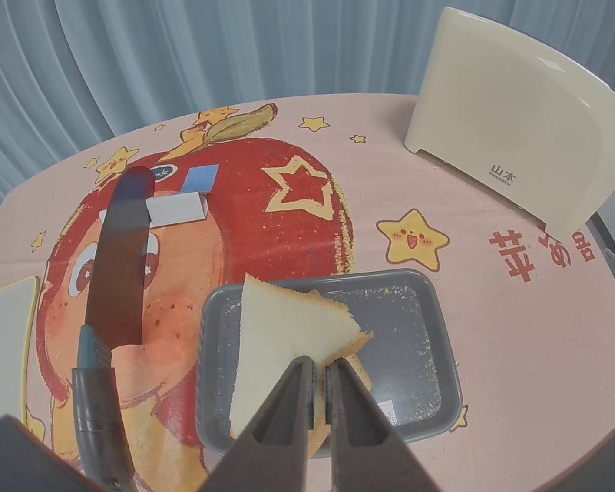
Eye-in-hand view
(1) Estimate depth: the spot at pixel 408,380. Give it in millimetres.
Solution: 120 millimetres
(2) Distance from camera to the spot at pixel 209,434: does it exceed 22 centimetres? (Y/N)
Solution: N
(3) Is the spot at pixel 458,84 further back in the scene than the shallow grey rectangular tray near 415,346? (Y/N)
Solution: Y
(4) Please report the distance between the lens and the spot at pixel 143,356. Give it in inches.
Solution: 5.3 inches
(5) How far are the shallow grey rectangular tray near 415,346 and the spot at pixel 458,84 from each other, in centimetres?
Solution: 22.2 centimetres
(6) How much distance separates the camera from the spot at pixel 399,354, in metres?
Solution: 0.129 metres
